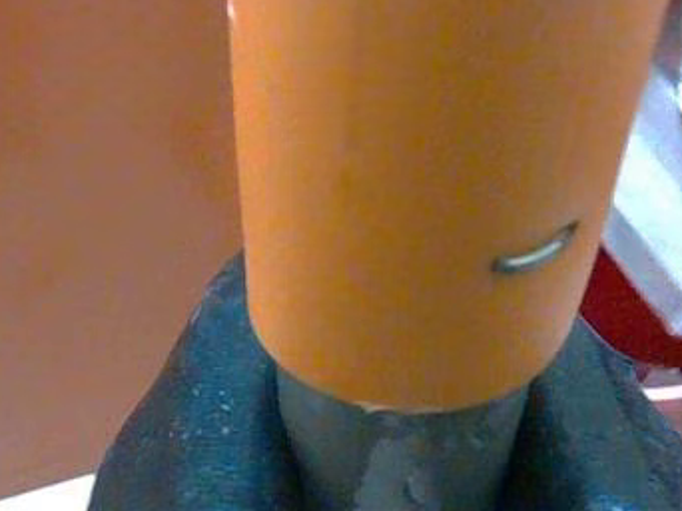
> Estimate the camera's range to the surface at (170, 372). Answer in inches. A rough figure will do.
3 inches
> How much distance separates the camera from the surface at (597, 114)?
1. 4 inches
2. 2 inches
2
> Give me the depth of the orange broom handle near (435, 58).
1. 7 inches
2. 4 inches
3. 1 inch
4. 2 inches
4
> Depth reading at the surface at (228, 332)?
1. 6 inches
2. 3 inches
2
